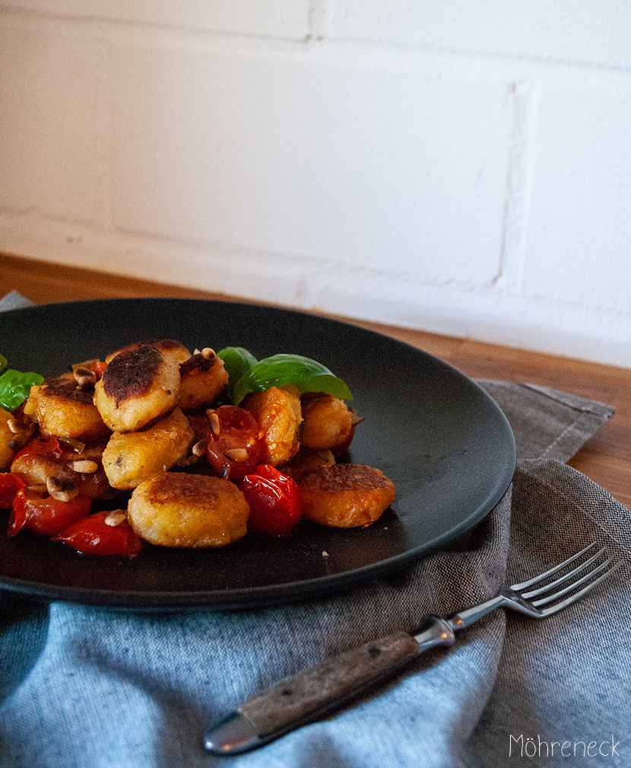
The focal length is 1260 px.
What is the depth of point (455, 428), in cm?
63.5
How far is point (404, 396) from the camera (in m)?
0.68
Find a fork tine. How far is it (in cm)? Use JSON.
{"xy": [550, 571], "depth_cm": 57.0}
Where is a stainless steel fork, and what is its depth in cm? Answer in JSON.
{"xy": [391, 658], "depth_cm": 49.1}
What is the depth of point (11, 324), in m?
0.69
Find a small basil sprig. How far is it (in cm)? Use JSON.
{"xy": [288, 374], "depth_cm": 57.9}
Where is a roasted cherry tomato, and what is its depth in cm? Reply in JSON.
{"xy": [101, 536], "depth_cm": 50.6}
